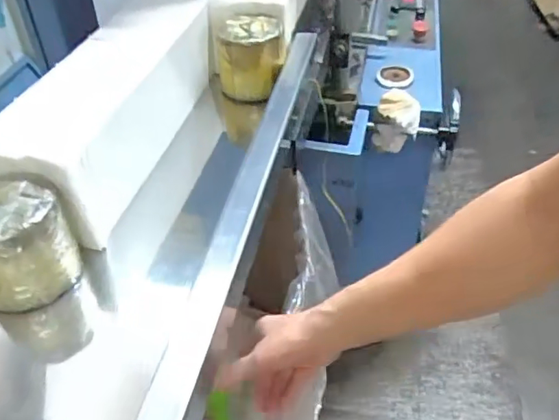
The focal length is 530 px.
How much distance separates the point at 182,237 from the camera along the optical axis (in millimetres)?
1166

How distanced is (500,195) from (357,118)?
64.3 cm

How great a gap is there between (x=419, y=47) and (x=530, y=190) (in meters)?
0.966

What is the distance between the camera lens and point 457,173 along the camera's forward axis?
2.213 m

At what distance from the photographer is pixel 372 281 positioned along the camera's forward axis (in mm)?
486

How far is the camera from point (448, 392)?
57.14 inches

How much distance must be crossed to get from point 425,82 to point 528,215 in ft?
3.031

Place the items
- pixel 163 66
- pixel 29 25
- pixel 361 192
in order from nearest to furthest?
pixel 163 66 < pixel 29 25 < pixel 361 192

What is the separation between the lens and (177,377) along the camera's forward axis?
0.416 meters

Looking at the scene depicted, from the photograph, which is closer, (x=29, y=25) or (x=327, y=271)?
(x=327, y=271)

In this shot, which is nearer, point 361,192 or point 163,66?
point 163,66

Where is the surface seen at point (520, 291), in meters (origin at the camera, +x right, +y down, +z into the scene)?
(0.195, 0.065, 0.428)

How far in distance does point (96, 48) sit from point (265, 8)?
249 millimetres

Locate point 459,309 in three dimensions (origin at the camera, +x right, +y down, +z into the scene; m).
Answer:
(0.157, 0.087, 0.463)

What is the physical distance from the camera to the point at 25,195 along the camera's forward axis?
486mm

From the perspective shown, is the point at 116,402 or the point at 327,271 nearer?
the point at 327,271

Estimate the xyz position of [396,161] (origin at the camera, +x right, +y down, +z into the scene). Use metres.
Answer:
(0.249, -0.103, 1.119)

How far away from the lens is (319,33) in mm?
904

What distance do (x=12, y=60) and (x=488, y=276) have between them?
161.2 centimetres

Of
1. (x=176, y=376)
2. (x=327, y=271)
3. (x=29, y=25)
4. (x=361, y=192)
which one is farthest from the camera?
(x=361, y=192)

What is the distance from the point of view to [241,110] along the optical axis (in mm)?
778

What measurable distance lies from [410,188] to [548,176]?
2.532 feet

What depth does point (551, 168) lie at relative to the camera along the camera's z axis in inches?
15.99
